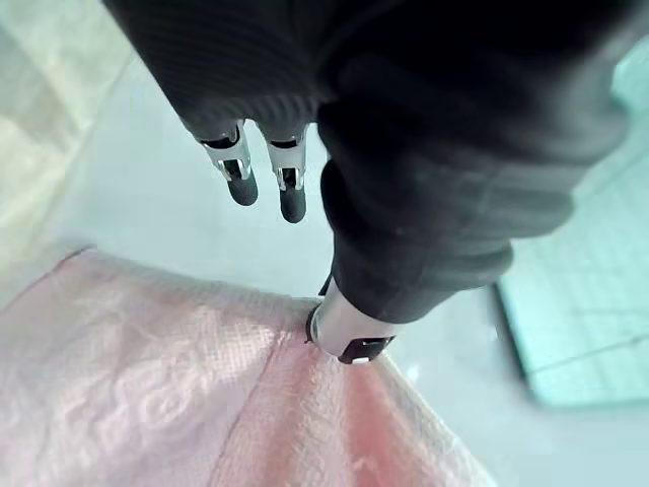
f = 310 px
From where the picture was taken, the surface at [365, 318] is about 0.092 meters away.
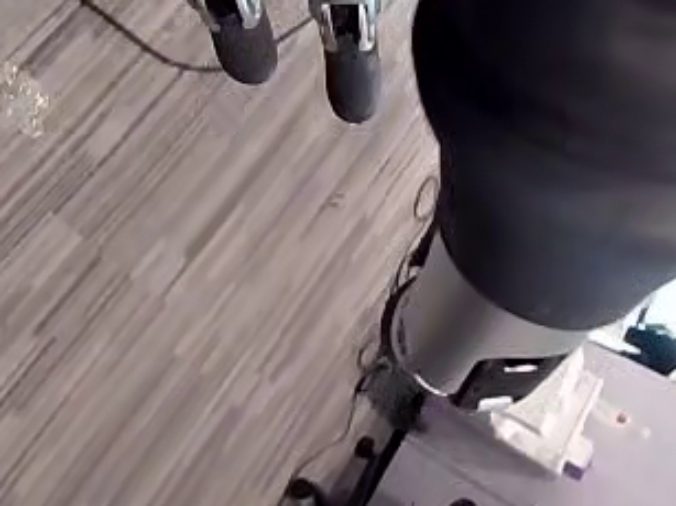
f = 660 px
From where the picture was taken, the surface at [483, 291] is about 0.092 meters away.
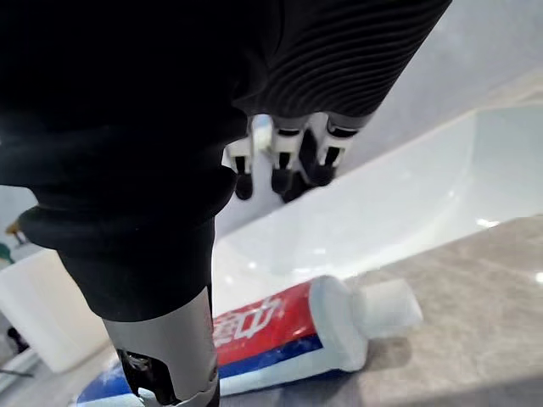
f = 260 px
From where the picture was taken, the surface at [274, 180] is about 0.185 meters away.
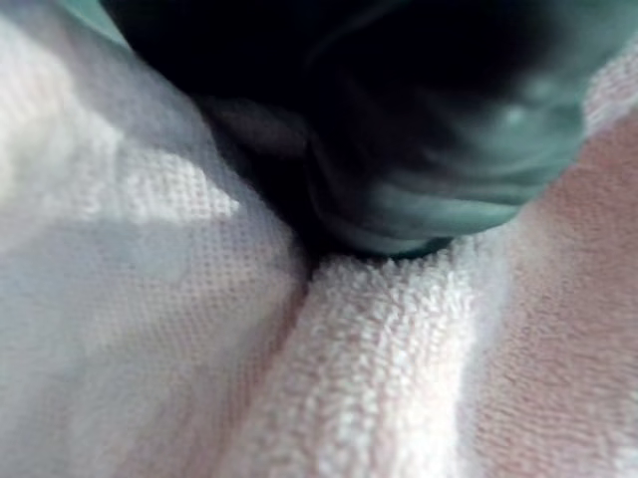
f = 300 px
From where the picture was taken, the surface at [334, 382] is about 0.070 meters away.
